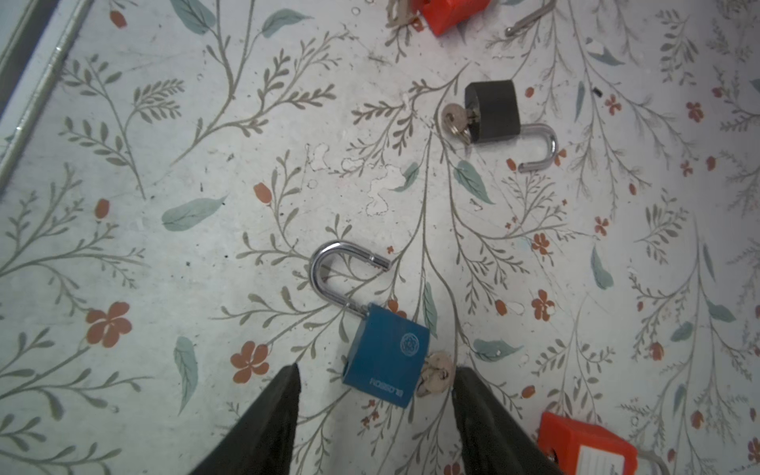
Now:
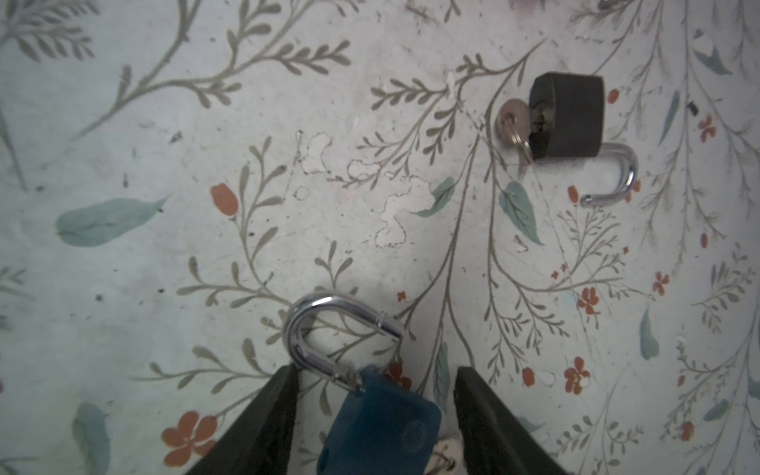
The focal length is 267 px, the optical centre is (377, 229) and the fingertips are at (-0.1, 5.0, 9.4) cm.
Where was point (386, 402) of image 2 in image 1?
[385, 320]
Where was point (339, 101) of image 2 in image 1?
[331, 122]
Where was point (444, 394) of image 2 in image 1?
[433, 323]
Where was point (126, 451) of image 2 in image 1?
[208, 371]
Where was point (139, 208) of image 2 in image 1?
[210, 204]
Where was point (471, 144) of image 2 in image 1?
[426, 138]
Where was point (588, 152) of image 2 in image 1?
[511, 132]
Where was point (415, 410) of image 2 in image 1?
[408, 326]
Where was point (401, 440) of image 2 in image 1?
[400, 347]
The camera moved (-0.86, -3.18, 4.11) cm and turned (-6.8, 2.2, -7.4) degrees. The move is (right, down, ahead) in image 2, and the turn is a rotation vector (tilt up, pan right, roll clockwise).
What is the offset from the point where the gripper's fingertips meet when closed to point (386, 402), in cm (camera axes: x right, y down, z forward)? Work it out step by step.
In image 1: (385, 320)
Lens distortion: small
With the camera's turn undone = (385, 320) rotated by (6.8, -2.2, 7.4) degrees = (365, 286)
Disparity in y = 286 - 402 = -116 px
Pixels from centre = 286 - 229 = 57 px
Depth = (focal length · move down - pixels from centre · move ahead) / disparity = (267 · (-3.18) - 57 · 4.11) / (-116) = (-849.06 - 234.27) / (-116) = -1083.33 / (-116) = 9.3 cm
Right of the camera ≈ 0.3 cm
Down from the camera ≈ 5.7 cm
Offset = (right, down, depth) - fingertips = (0.3, 5.7, 9.3) - (-0.1, 5.0, 9.4) = (0.4, 0.7, -0.1) cm
Would closing now pinch that exact spot? yes
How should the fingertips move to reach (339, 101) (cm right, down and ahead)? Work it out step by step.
In image 1: (331, 122)
Lens distortion: small, but non-square pixels can throw off triangulation
Depth ≈ 9.8 cm
Right of the camera ≈ -1.4 cm
Down from the camera ≈ -4.4 cm
Offset = (right, down, depth) - fingertips = (-1.4, -4.4, 9.8) - (-0.1, 5.0, 9.4) = (-1.3, -9.4, 0.4) cm
Would closing now pinch that exact spot? no
